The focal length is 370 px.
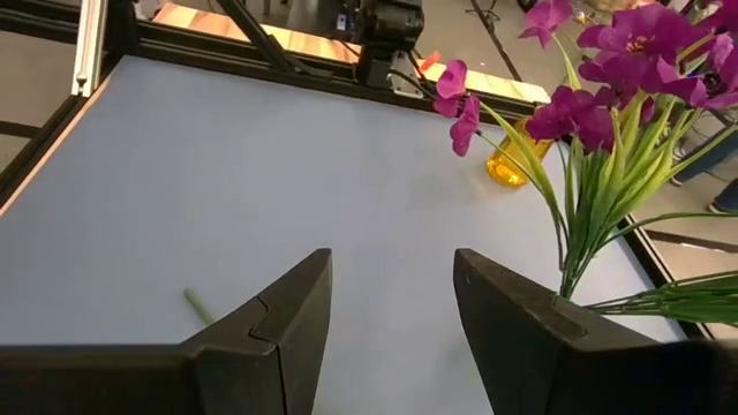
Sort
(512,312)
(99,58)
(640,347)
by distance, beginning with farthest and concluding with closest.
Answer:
(99,58), (512,312), (640,347)

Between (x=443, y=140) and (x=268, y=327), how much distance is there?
55.5cm

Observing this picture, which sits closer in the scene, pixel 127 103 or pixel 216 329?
pixel 216 329

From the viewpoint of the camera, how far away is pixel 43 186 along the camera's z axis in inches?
14.22

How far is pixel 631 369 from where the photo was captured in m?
0.047

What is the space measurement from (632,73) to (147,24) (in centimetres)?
61.9

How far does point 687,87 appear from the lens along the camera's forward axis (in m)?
0.166

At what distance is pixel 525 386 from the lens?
0.234 ft

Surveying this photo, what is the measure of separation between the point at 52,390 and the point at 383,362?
0.321 meters

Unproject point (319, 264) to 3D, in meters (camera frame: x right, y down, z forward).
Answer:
(-0.011, 0.015, 0.092)

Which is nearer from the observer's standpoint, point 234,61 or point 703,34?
point 703,34

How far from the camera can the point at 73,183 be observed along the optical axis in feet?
1.215

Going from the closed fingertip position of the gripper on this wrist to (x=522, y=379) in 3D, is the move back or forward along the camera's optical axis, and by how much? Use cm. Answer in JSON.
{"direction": "back", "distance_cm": 3.7}

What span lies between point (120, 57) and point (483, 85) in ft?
1.964

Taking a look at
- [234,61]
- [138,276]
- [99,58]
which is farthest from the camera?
[234,61]

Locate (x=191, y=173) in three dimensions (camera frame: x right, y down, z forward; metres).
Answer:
(-0.195, -0.034, 0.417)

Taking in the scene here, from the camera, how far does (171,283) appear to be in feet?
1.076

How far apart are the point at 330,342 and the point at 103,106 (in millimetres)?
399

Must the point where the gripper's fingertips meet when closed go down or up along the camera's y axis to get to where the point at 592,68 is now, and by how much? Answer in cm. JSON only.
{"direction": "up", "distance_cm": 8.9}

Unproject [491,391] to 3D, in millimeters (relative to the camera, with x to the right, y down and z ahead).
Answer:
(29, 44, 86)

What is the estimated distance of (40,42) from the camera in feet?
1.715

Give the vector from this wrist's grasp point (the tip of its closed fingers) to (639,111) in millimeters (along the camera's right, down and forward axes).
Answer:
(132, -67, 84)

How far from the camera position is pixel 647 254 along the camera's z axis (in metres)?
0.500

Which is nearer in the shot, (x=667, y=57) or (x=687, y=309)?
(x=667, y=57)

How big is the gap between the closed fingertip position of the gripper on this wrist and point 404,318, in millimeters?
269

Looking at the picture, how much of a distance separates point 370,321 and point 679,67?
286 millimetres

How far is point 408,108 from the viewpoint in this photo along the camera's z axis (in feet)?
2.057
